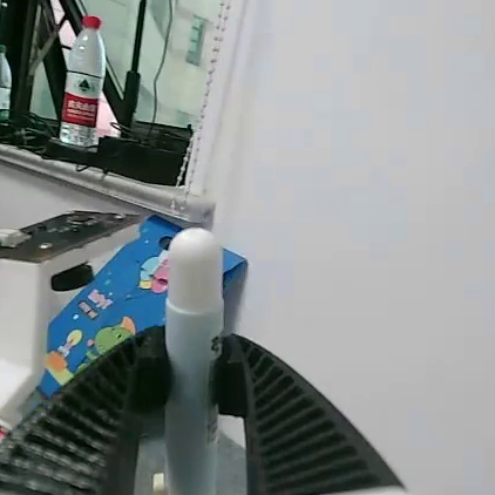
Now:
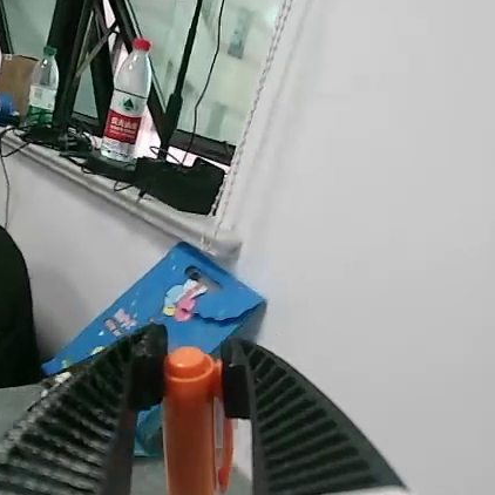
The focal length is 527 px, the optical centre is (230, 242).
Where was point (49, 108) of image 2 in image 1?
[4, 107]
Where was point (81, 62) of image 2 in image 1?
[33, 59]
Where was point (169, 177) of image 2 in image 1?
[133, 150]
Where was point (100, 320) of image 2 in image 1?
[73, 304]
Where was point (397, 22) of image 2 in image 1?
out of view
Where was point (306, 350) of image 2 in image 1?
[293, 299]
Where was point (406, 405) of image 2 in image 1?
[403, 336]
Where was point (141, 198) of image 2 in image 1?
[105, 175]
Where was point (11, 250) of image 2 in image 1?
out of view
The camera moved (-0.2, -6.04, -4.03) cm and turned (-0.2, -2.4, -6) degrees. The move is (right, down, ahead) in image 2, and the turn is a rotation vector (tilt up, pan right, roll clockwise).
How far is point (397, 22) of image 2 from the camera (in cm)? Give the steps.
In image 1: out of view, so can't triangulate
Estimated depth ≈ 66.5 cm
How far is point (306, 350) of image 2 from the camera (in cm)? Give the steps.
In image 1: (293, 299)
Lens distortion: small
With the camera's turn undone = (293, 299) rotated by (0.2, 2.4, 6) degrees = (309, 305)
Shift in y = 305 - 350 = -45 px
Pixels from centre = 305 - 242 = 63 px
Depth = (focal length * move down - pixels from centre * move ahead) / shift = (527 * (-6.04) - 63 * (-4.03)) / (-45) = (-3183.08 - (-253.89)) / (-45) = -2929.19 / (-45) = 65.1 cm
